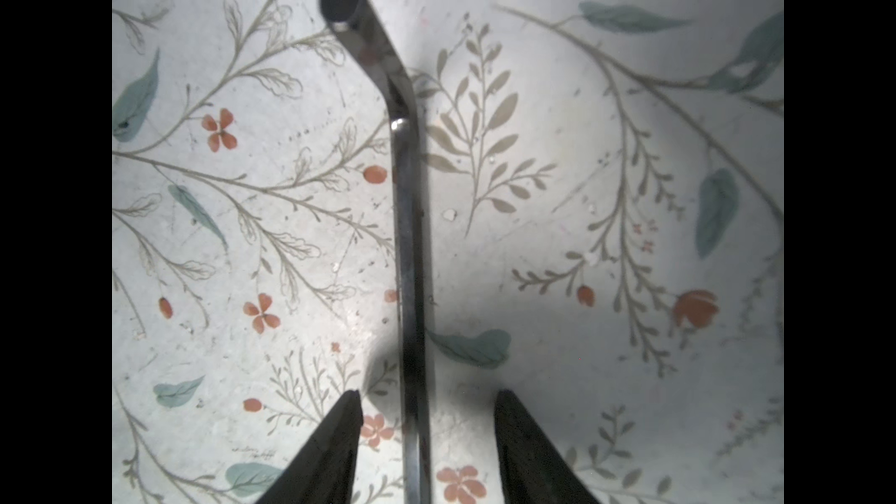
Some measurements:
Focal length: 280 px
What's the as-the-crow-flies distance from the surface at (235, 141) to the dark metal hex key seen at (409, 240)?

They're about 69 mm apart.

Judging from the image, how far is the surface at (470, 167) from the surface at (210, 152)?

I'd say 92 mm.

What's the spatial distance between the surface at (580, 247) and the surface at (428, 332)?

roughly 55 mm

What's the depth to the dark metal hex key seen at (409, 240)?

I'd estimate 91 mm.

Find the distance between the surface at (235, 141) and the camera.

I'd say 93 mm.

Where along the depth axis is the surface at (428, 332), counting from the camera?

Roughly 97 mm.

